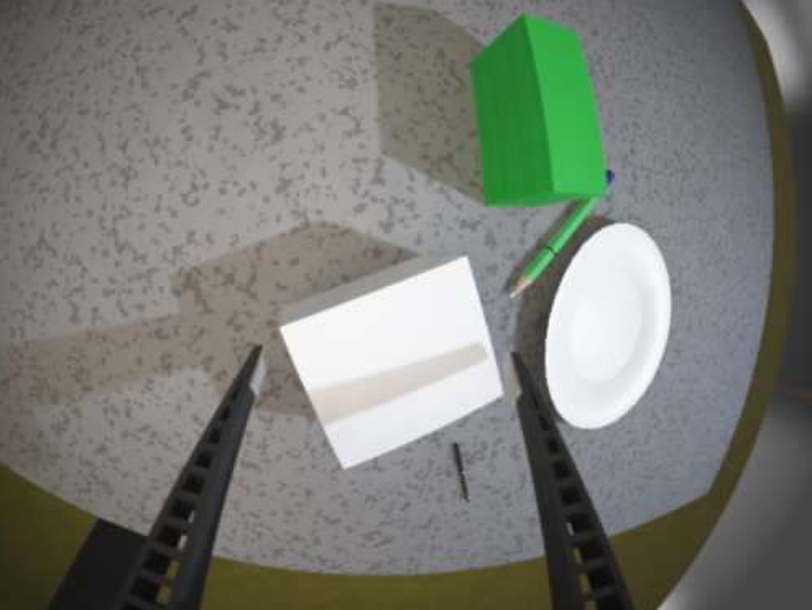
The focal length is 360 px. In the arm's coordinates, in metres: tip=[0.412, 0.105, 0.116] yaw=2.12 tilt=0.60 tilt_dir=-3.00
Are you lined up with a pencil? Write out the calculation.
Pencil: pixel (558, 240)
Spot straight below the gripper: (364, 334)
Gap right in the image ≈ 0.111 m
Gap up in the image ≈ 0.051 m
Image right, in the arm's axes = (cos(yaw), sin(yaw)) = (cos(2.12), sin(2.12)) = (-0.522, 0.853)
Image up, in the arm's axes = (-sin(yaw), cos(yaw)) = (-0.853, -0.522)
Move = gap right × image right + gap up × image up = 0.111 × (-0.522, 0.853) + 0.051 × (-0.853, -0.522) = (-0.101, 0.068) m
Goal = tip + move = (0.412, 0.105) + (-0.101, 0.068) = (0.311, 0.173) m
Distance to move = √((-0.101)² + 0.068²) = 0.122 m
Lined up (within 0.02 m)? 0.122 ≥ 0.02, so no
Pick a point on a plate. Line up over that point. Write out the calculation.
Plate: pixel (607, 326)
Spot straight below the gripper: (364, 334)
Gap right in the image ≈ 0.167 m
Gap up in the image ≈ -0.005 m (measured parallel to the ground, though from here the point appears above the landing spot)
Image right, in the arm's axes = (cos(yaw), sin(yaw)) = (cos(2.12), sin(2.12)) = (-0.522, 0.853)
Image up, in the arm's axes = (-sin(yaw), cos(yaw)) = (-0.853, -0.522)
Move = gap right × image right + gap up × image up = 0.167 × (-0.522, 0.853) + (-0.005) × (-0.853, -0.522) = (-0.083, 0.145) m
Goal = tip + move = (0.412, 0.105) + (-0.083, 0.145) = (0.329, 0.250) m
Distance to move = √((-0.083)² + 0.145²) = 0.167 m
Already lined up (within 0.02 m)? 0.167 ≥ 0.02, so no
